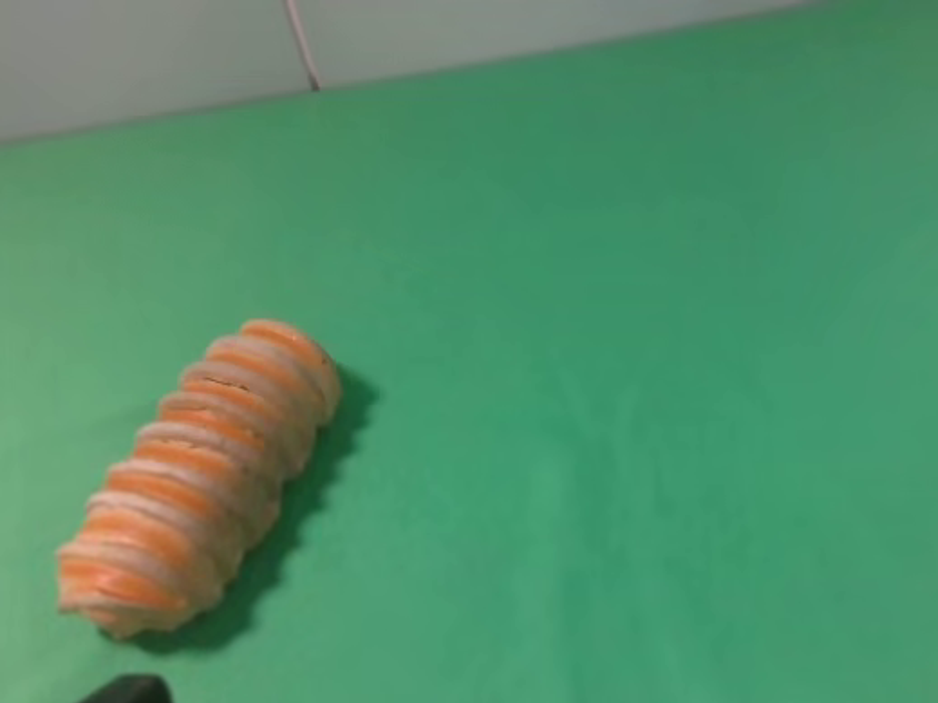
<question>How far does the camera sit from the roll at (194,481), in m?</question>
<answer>0.418 metres</answer>
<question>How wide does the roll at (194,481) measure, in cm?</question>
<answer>6.2 centimetres</answer>
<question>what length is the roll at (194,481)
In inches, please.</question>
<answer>5.5 inches</answer>
